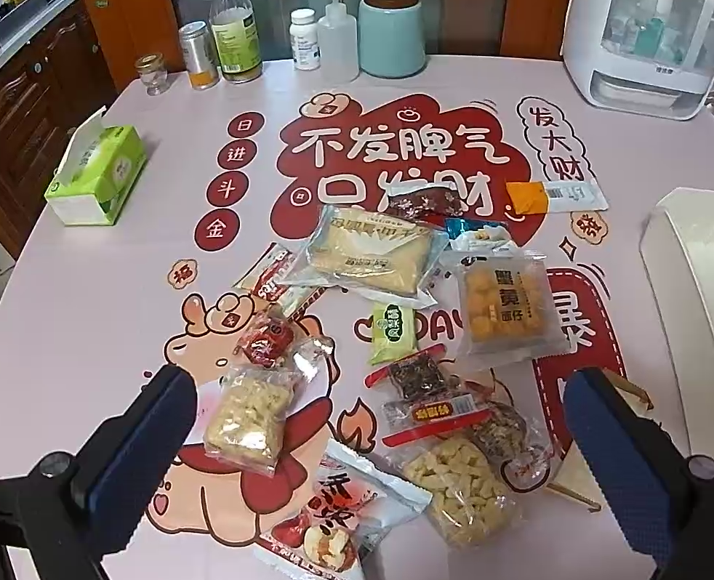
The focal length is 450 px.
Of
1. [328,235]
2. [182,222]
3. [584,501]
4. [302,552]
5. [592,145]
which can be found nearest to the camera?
[302,552]

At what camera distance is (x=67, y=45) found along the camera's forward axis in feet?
4.240

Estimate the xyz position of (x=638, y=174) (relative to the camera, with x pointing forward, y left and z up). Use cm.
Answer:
(51.6, -38.9, 15.2)

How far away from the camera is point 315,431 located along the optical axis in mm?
367

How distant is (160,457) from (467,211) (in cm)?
45.4

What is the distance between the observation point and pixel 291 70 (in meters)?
0.687

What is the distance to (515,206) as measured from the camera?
0.481m

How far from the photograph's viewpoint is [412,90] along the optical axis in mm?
634

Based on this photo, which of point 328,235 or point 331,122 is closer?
point 328,235

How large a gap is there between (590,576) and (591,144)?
21.49 inches

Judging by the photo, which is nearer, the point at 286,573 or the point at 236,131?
the point at 286,573

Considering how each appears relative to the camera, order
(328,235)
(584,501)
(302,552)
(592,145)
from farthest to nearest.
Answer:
(592,145)
(328,235)
(584,501)
(302,552)

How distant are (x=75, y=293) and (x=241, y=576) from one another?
36.1 cm

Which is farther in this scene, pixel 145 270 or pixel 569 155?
pixel 569 155

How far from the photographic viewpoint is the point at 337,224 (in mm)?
457

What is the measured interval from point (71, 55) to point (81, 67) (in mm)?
77

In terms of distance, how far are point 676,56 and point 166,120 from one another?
82.1cm

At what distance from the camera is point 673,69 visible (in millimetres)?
491

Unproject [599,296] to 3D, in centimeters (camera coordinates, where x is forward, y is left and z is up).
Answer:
(41.9, -25.2, -1.1)

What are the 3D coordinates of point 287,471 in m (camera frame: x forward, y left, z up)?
(0.348, 0.058, -0.151)

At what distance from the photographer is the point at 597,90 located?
0.577 m

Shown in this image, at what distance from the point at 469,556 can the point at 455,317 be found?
221 millimetres

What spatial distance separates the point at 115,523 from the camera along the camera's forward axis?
0.070 meters
